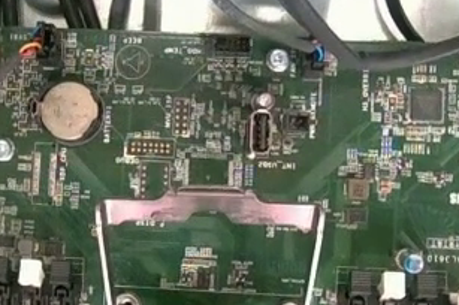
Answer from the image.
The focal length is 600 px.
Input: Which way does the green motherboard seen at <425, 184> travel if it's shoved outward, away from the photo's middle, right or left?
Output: right
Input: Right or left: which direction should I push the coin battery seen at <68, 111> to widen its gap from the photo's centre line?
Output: left
